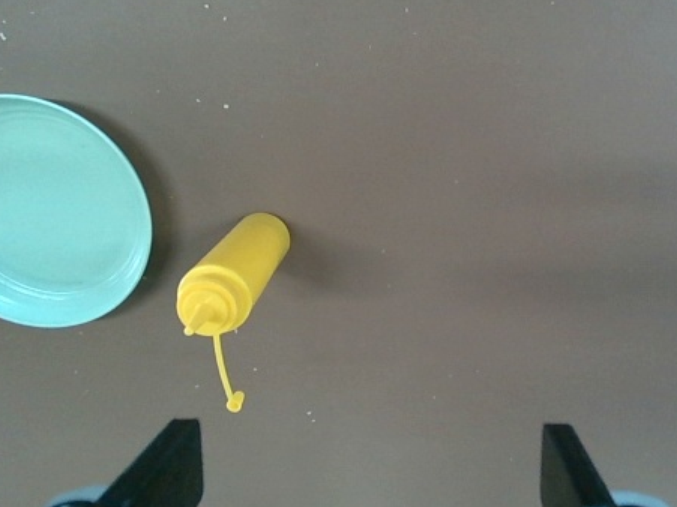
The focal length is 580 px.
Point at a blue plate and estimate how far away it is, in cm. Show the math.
Location: (39, 206)
Edges: (41, 99), (41, 326)
Apparent size = 326 − 99 = 227 px
Physical size ≈ 19.7 cm
Depth = focal length × physical size / apparent size = 580 × 19.7 / 227 = 50.3 cm
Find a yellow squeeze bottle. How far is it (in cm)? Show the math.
Location: (219, 290)
Edges: (177, 291), (250, 312)
Apparent size = √((250 − 177)² + (312 − 291)²) = 76 px
Physical size ≈ 4.8 cm
Depth = focal length × physical size / apparent size = 580 × 4.8 / 76 = 36.6 cm
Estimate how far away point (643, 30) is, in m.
0.46
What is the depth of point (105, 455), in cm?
56.9
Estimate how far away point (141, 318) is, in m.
0.53
